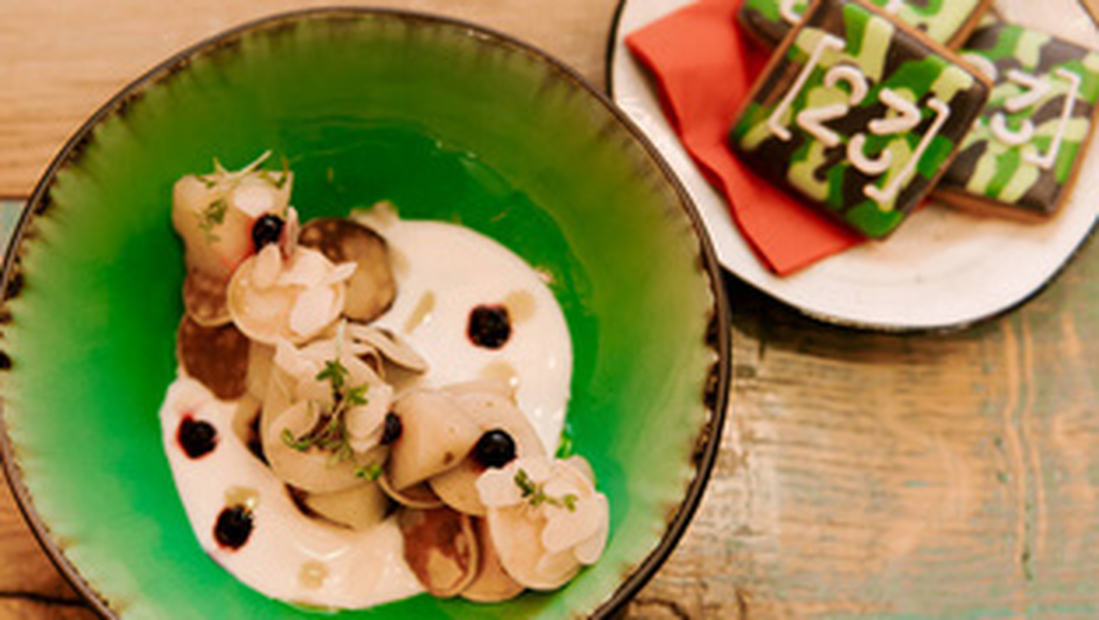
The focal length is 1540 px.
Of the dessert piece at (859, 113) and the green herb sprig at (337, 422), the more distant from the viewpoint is the dessert piece.
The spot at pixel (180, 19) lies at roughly 0.54 m from the camera.
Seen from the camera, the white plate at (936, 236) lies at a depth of 0.51 m.
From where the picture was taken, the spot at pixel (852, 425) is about 0.50 m away.
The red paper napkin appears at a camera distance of 0.52 m.
